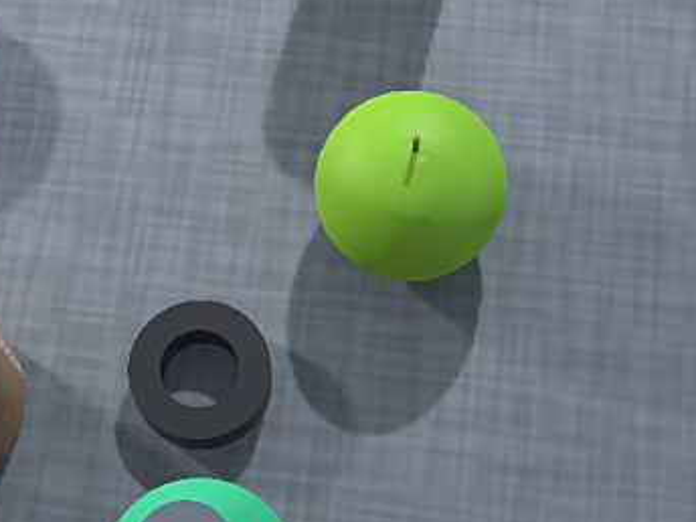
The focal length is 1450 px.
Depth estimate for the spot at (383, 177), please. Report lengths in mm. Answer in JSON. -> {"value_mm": 552}
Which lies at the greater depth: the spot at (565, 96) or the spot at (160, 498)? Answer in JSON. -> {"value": "spot at (565, 96)"}
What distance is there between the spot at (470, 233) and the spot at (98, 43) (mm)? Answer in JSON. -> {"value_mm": 201}
